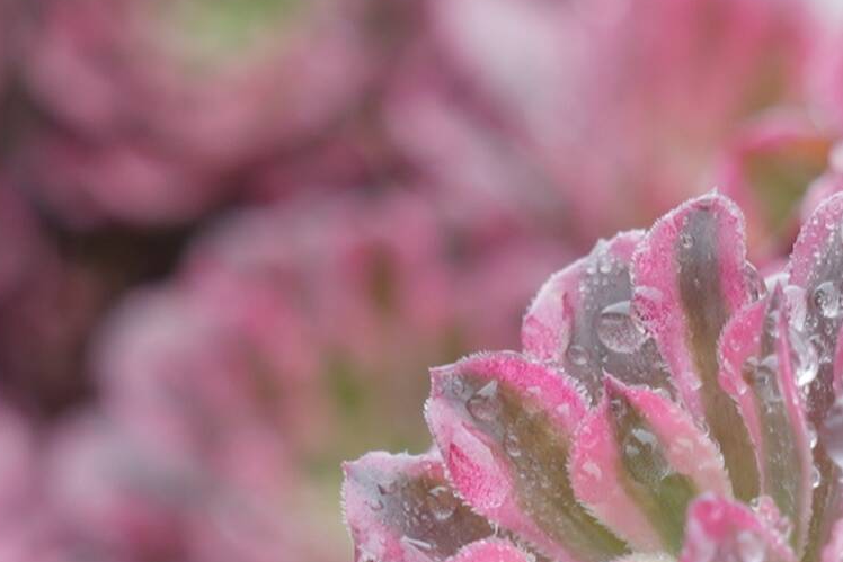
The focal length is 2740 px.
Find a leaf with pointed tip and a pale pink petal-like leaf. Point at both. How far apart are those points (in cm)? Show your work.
Leaf with pointed tip: pixel (695, 304), depth ~ 41.2 cm
Pale pink petal-like leaf: pixel (773, 395), depth ~ 40.7 cm
Gap across the image ~ 1.8 cm
Depth gap = 41.2 - 40.7 = 0.5 cm
Straight-line distance = sqrt(gap across the image**2 + depth gap**2) = sqrt(1.8**2 + 0.5**2) = 1.9 cm
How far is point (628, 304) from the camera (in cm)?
42.1
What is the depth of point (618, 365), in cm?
42.2
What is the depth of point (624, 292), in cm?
42.2
